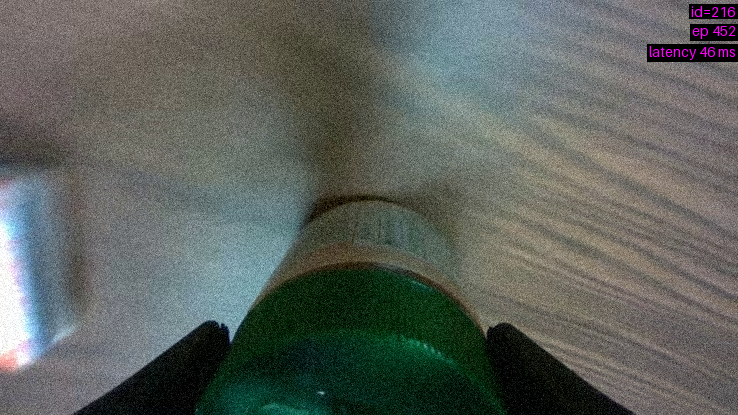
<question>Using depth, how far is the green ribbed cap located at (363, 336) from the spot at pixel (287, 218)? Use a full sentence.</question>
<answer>The distance of the green ribbed cap located at (363, 336) from the spot at pixel (287, 218) is about 9.1 centimeters.</answer>
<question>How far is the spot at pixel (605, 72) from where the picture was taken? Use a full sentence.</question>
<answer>In this image, the depth of the spot at pixel (605, 72) is roughly 13.2 centimeters.</answer>
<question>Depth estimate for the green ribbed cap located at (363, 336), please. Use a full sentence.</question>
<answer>The green ribbed cap located at (363, 336) has a depth from the camera of 6.6 centimeters.</answer>
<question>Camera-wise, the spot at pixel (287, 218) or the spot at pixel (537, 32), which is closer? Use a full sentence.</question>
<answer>In the depth comparison of the spot at pixel (287, 218) and the spot at pixel (537, 32), the closer one is the spot at pixel (537, 32).</answer>
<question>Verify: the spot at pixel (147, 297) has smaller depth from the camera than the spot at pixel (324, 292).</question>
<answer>Nope</answer>
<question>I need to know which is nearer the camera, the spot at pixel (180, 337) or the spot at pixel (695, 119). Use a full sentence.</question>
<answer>Between the spot at pixel (180, 337) and the spot at pixel (695, 119), the one closer to the camera is the spot at pixel (695, 119).</answer>
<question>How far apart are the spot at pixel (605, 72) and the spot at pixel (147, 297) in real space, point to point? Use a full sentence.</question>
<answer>From the spot at pixel (605, 72) to the spot at pixel (147, 297) it is 20.3 centimeters.</answer>
